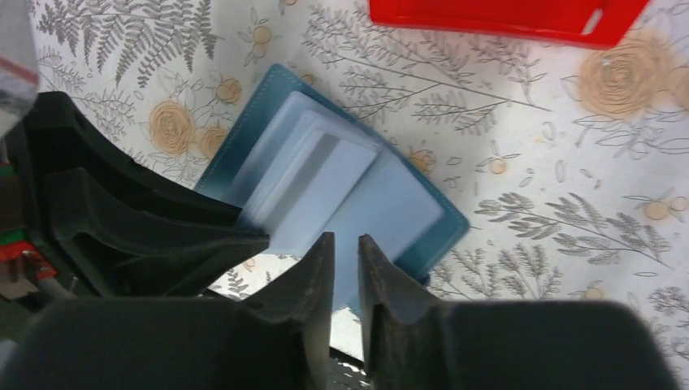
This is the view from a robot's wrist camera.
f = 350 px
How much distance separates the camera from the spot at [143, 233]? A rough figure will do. Approx. 13 cm.
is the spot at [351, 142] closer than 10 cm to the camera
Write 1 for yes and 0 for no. 0
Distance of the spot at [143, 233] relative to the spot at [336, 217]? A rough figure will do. Approx. 12 cm.
